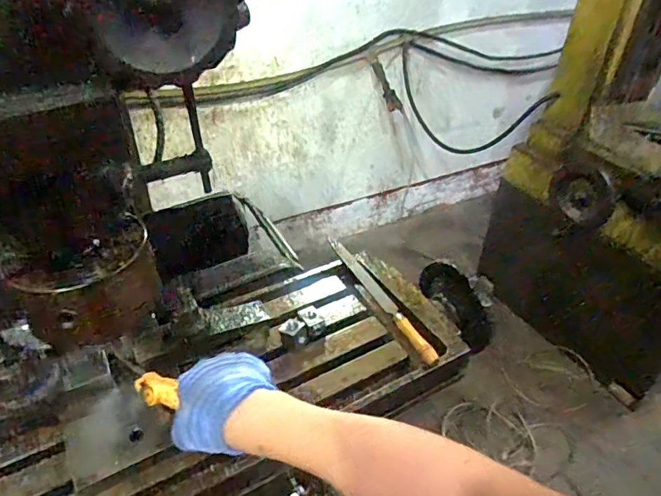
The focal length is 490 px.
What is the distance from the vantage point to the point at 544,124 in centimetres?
161.8

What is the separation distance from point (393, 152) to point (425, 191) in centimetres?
34.3

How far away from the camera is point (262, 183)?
192.1 centimetres

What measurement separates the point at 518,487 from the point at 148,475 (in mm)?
359

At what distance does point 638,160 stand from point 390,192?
1.24 metres

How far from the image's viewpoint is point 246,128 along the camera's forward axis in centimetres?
177.7

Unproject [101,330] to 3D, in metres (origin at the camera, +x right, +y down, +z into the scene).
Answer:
(-0.254, 0.091, 0.544)

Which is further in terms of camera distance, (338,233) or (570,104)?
(338,233)

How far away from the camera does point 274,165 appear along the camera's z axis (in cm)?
190.0

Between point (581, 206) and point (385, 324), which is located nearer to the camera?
point (385, 324)

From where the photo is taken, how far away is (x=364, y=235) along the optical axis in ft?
7.82

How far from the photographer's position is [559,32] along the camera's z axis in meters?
2.01

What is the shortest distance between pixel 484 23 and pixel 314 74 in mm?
763

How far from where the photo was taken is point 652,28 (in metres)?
1.31

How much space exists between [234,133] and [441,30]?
942mm

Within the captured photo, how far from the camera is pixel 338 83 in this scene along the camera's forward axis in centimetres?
186.1

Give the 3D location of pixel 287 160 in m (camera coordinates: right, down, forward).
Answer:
(-0.168, -0.343, 1.923)

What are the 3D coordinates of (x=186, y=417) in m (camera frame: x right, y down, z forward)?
(-0.129, 0.152, 0.439)

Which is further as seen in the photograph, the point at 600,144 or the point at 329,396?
the point at 600,144

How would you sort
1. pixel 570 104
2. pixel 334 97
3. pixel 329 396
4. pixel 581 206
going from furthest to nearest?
pixel 334 97
pixel 570 104
pixel 581 206
pixel 329 396

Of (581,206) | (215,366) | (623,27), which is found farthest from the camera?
(623,27)

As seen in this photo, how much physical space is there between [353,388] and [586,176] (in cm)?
88.0

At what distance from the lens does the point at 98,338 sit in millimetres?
541
